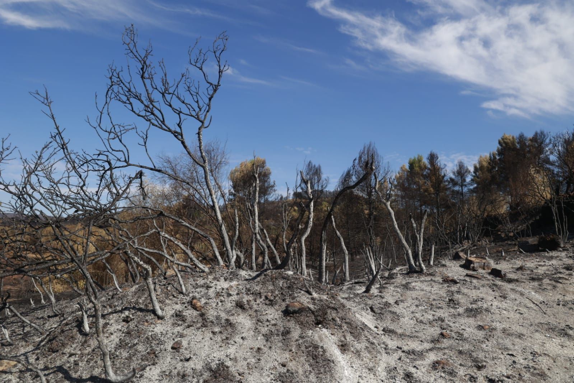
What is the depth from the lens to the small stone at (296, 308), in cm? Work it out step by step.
Edge pixels: (284, 310), (306, 306)
Actual size parallel to the image plane ~ 31.2 cm
Apparent size = sqrt((306 - 284)**2 + (310 - 306)**2) = 22 px
Focal length ~ 400 px
Depth = focal length * actual size / apparent size = 400 * 31.2 / 22 = 567.3 cm
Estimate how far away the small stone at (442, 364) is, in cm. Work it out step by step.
Edge pixels: (432, 364), (450, 363)
Actual size parallel to the image plane ~ 23.7 cm
Apparent size = sqrt((450 - 432)**2 + (364 - 363)**2) = 18 px
Depth = focal length * actual size / apparent size = 400 * 23.7 / 18 = 526.7 cm
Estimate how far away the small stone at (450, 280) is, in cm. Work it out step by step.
Edge pixels: (442, 278), (458, 281)
Actual size parallel to the image plane ~ 35.7 cm
Apparent size = sqrt((458 - 442)**2 + (281 - 278)**2) = 16 px
Depth = focal length * actual size / apparent size = 400 * 35.7 / 16 = 892.5 cm
